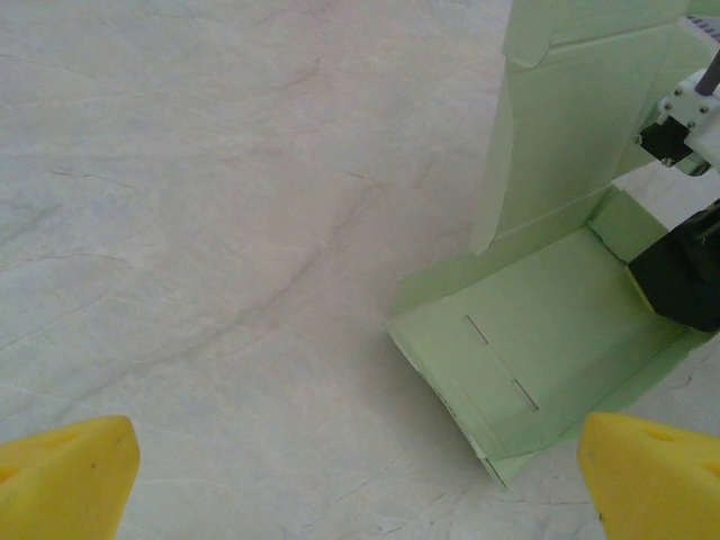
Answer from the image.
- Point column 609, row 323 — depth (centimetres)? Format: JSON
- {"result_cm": 28}
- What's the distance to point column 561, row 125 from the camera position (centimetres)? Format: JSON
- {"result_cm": 21}
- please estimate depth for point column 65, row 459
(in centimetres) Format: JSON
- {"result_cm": 7}
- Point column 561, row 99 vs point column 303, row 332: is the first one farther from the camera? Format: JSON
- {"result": false}
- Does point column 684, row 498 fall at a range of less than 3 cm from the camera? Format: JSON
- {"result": false}
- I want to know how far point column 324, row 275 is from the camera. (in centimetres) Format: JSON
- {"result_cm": 27}
